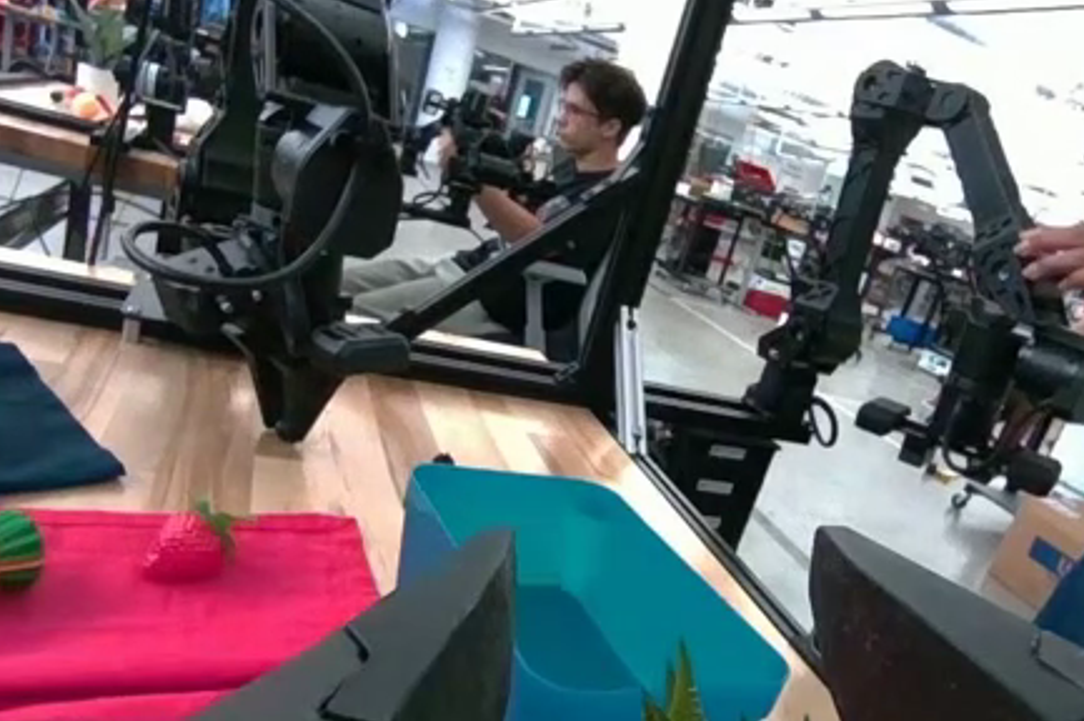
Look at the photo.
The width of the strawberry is 3.4 centimetres.
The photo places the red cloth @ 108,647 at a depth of 32.8 centimetres.
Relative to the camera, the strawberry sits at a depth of 38.8 centimetres.
